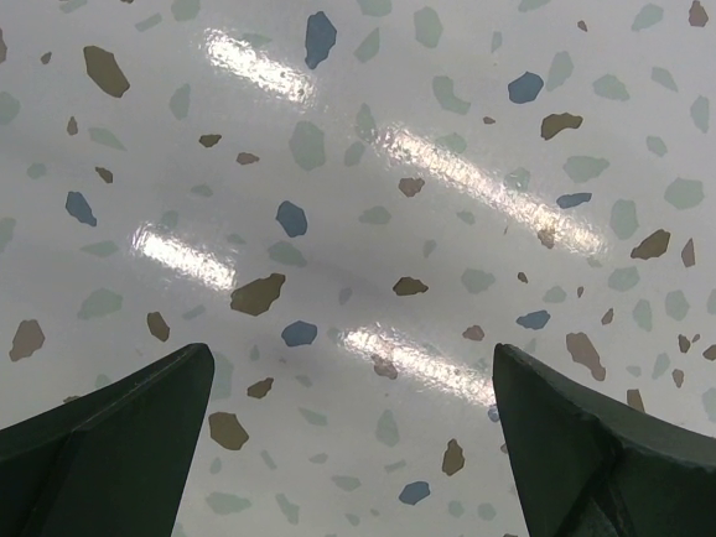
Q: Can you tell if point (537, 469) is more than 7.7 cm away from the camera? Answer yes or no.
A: Yes
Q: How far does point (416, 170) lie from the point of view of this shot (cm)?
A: 20.7 cm
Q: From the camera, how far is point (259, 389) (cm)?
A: 22.1 cm
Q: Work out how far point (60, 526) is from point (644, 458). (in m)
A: 0.090 m
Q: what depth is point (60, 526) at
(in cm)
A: 7.7 cm
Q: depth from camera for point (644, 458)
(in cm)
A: 6.5 cm
